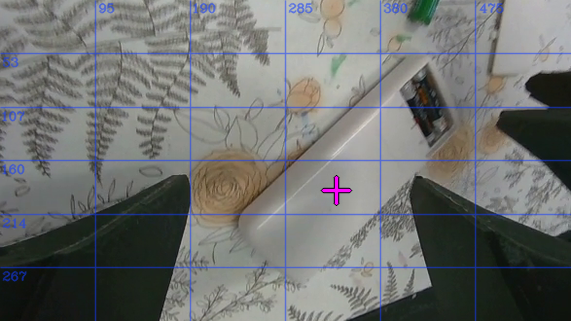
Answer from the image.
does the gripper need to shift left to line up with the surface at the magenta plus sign no
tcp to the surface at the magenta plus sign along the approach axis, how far 20 mm more.
